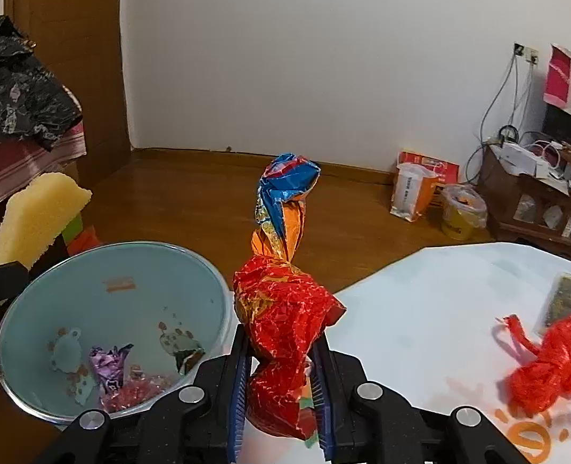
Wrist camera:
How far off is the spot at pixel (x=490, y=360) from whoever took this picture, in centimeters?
The spot at pixel (x=490, y=360) sits about 21 cm away.

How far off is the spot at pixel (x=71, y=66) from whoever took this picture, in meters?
1.38 m from the camera.

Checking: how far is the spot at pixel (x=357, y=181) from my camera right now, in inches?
Close to 78 in.

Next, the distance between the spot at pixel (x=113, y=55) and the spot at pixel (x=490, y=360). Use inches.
Best guess: 94 in.

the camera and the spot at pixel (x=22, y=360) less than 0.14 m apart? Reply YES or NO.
NO

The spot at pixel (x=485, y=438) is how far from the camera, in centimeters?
Its depth is about 5 cm.

